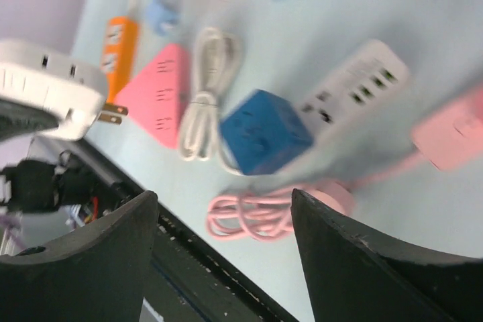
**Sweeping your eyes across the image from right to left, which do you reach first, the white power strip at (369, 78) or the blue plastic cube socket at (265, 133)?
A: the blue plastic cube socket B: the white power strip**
B

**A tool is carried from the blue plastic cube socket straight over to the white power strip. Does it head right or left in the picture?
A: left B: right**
B

